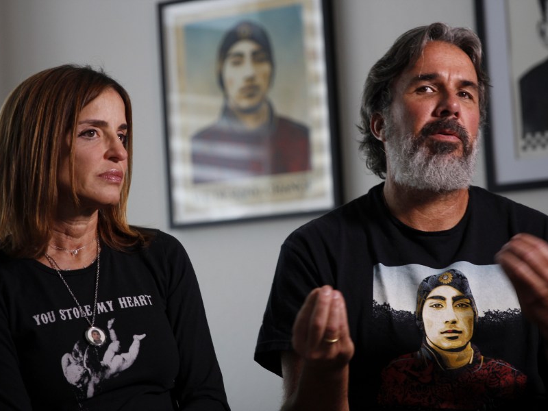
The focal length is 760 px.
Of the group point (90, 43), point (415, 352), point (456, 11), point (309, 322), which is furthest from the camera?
point (90, 43)

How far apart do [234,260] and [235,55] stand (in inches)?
28.2

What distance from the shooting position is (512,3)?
2.28 metres

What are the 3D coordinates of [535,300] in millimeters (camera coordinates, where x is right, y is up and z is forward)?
(392, -142, 1142)

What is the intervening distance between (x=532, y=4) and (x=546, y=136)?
40cm

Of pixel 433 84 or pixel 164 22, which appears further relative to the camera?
pixel 164 22

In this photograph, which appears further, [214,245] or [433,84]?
[214,245]

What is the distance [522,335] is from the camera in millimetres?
1401

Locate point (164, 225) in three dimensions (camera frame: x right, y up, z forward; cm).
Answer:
(-40, -7, 275)

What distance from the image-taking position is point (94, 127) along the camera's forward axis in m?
1.40

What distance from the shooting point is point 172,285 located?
149 centimetres

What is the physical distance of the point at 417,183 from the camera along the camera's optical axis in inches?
58.4

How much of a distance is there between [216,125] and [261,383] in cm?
91

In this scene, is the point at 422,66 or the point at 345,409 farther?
the point at 422,66

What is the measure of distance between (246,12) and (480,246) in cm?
147

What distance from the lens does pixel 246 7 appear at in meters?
2.64

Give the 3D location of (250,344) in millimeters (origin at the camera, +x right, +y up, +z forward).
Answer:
(-81, -473, 2587)

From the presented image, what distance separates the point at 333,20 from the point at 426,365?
147 centimetres

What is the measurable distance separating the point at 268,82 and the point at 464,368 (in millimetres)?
1478

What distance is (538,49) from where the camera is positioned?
7.38 feet

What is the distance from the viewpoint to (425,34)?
1.55 metres

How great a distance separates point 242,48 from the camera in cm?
264

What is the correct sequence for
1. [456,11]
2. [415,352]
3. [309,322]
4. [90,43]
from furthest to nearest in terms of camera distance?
[90,43]
[456,11]
[415,352]
[309,322]
